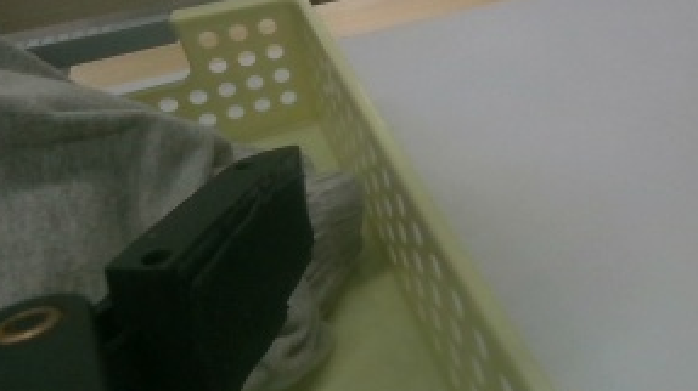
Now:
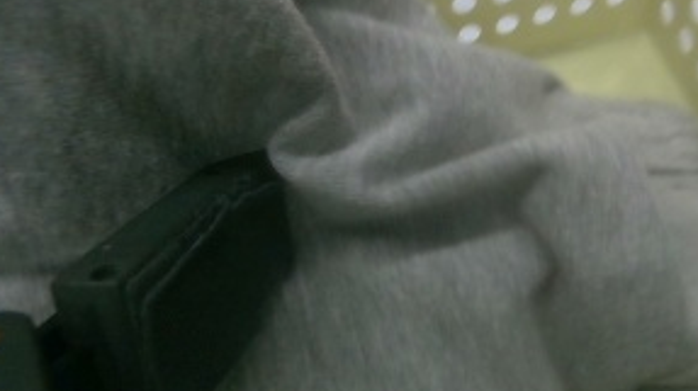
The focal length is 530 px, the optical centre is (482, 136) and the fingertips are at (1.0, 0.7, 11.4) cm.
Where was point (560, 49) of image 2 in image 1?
[260, 136]
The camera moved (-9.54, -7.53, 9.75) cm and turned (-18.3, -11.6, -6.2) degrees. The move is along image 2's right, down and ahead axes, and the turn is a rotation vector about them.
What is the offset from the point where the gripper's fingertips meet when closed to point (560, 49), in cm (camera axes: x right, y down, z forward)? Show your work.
Same point in image 1: (260, 136)
Lens distortion: small
Without the rotation = (260, 136) rotated by (18.3, 11.6, 6.2) degrees = (380, -53)
Parallax in x = 380 − 560 = -180 px
Pixels from centre = 380 − 482 = -102 px
Depth = (focal length × move right − pixels from centre × move ahead) ÷ parallax = (530 × (-9.54) − (-102) × 9.75) ÷ (-180) = (-5056.2 − (-994.5)) ÷ (-180) = -4061.7 ÷ (-180) = 22.6 cm
Right of the camera = (x − centre x) × depth ÷ focal length = (560 − 482) × 22.6 ÷ 530 = 3.3 cm
Down from the camera = (y − centre y) × depth ÷ focal length = (49 − 136) × 22.6 ÷ 530 = -3.7 cm
From the fingertips = (right, down, depth) − fingertips = (3.3, -3.7, 22.6) − (1.0, 0.7, 11.4) = (2.3, -4.4, 11.2) cm
Would the fingertips close on that exact spot? no
